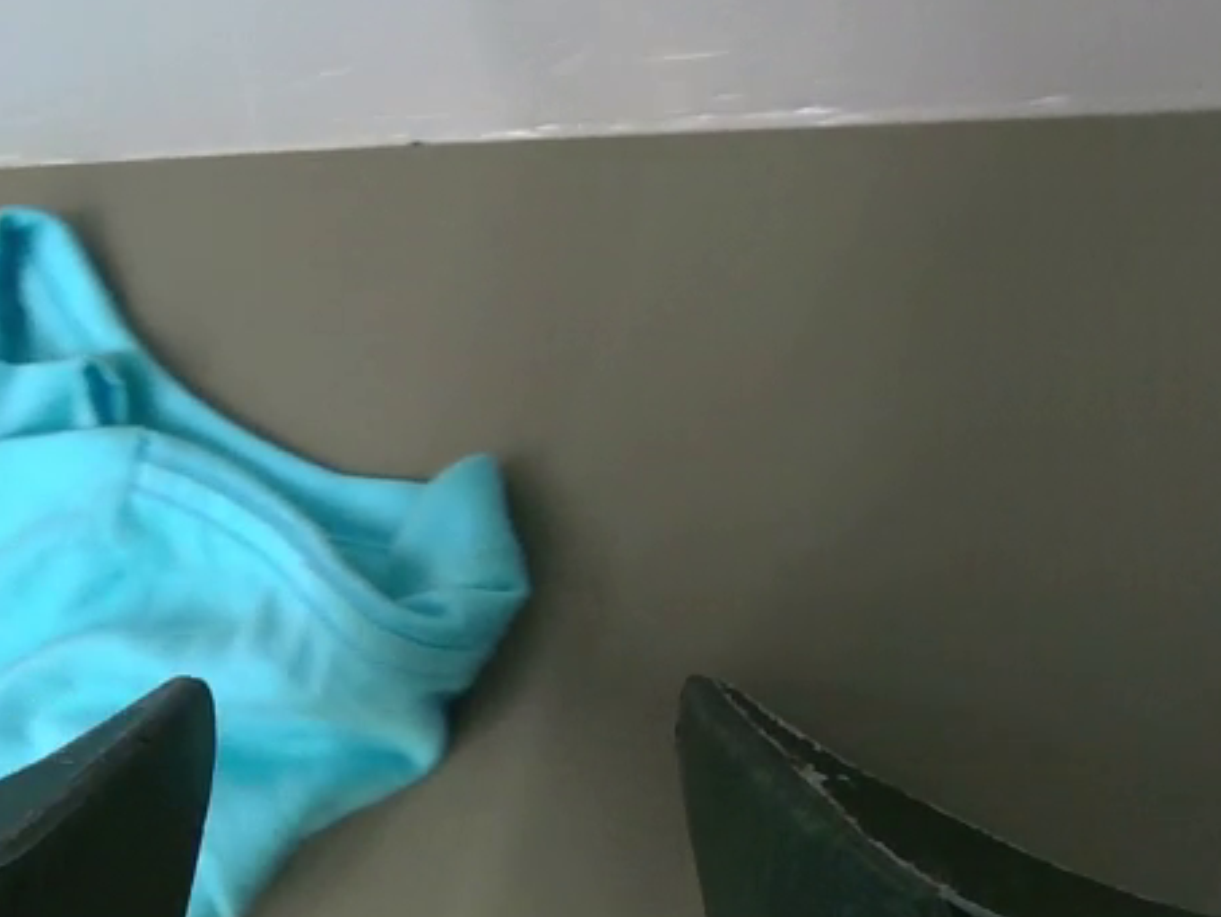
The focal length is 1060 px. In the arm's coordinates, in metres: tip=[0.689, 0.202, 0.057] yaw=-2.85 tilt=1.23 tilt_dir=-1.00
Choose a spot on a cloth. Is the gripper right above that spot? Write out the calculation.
Cloth: pixel (25, 533)
Where the gripper would land: (534, 716)
Gap right in the picture ≈ -0.125 m
Gap up in the picture ≈ 0.046 m
Picture right, in the arm's axes = (cos(yaw), sin(yaw)) = (cos(-2.85), sin(-2.85)) = (-0.958, -0.287)
Picture up, in the arm's axes = (-sin(yaw), cos(yaw)) = (0.287, -0.958)
Move = gap right × picture right + gap up × picture up = -0.125 × (-0.958, -0.287) + 0.046 × (0.287, -0.958) = (0.133, -0.008) m
New position = tip + move = (0.689, 0.202) + (0.133, -0.008) = (0.822, 0.194) m
Length of the move = √(0.133² + (-0.008)²) = 0.133 m
Lined up (within 0.02 m)? 0.133 ≥ 0.02, so no
